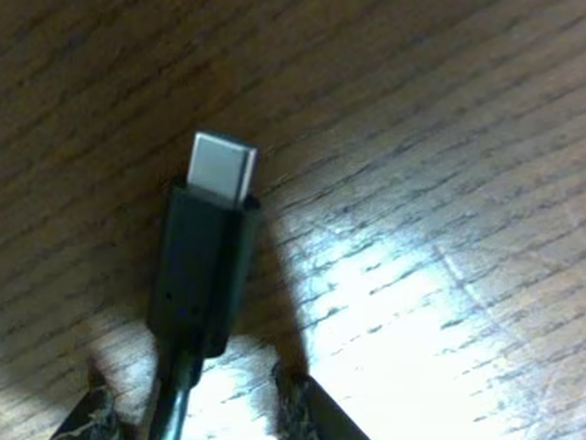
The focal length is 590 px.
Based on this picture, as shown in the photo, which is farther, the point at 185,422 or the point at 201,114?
the point at 185,422

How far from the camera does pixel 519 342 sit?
95 millimetres

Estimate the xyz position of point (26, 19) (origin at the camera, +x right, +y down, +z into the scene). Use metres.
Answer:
(-0.030, -0.023, 0.063)

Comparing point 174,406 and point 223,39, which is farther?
point 174,406

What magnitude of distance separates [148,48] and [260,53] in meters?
0.013

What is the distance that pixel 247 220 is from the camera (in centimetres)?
7.7

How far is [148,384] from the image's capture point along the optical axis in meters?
0.089

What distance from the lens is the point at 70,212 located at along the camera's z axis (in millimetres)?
74

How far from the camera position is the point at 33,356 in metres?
0.083

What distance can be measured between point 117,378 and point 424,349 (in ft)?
0.152

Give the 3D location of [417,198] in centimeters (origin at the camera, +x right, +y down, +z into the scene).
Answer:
(1.6, -0.3, 8.1)

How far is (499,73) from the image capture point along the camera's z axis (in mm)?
75

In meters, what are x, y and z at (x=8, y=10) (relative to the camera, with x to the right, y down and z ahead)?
(-0.032, -0.024, 0.062)

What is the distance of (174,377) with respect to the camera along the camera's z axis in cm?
8.7

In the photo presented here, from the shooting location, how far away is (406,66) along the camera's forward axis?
0.239ft

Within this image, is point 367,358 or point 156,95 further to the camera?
point 367,358

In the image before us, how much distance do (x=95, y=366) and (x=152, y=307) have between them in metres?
0.014

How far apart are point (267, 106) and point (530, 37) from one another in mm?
31

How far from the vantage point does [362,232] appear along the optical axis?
83mm

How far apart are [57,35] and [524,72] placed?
55 mm

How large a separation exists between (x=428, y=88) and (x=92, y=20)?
0.040 metres
